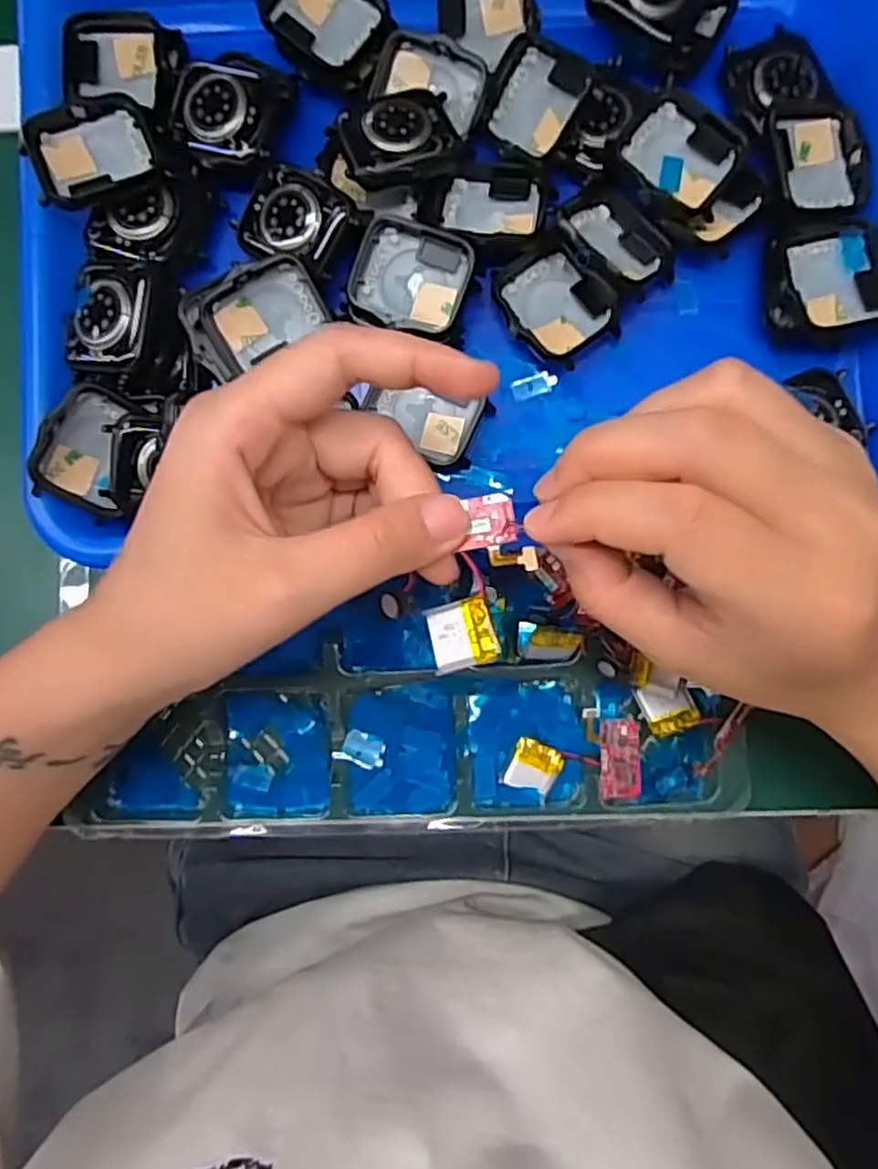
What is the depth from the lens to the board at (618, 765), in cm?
27.5
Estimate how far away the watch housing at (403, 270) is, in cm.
26.4
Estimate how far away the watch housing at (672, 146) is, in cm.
26.3
